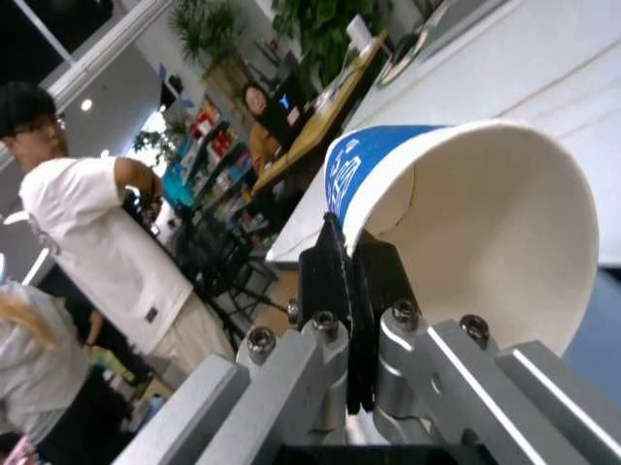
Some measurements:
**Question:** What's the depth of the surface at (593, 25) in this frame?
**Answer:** 386 mm or so.

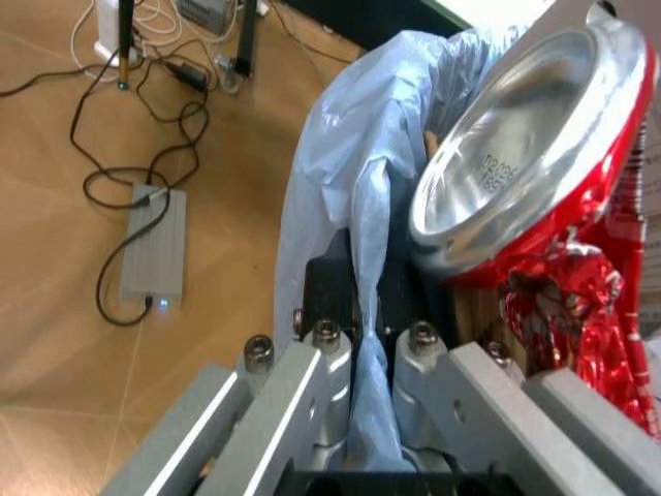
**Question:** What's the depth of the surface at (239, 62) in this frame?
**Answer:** 1191 mm or so.

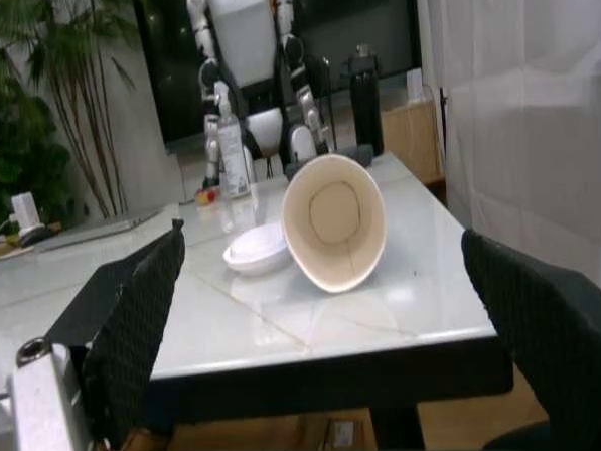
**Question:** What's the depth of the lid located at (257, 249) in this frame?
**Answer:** 367 mm or so.

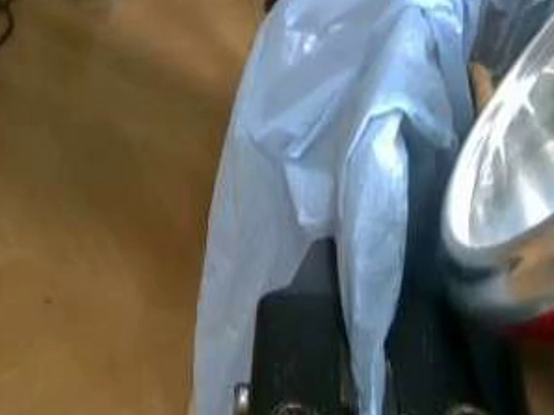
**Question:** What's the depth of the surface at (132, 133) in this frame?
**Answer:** 1205 mm or so.

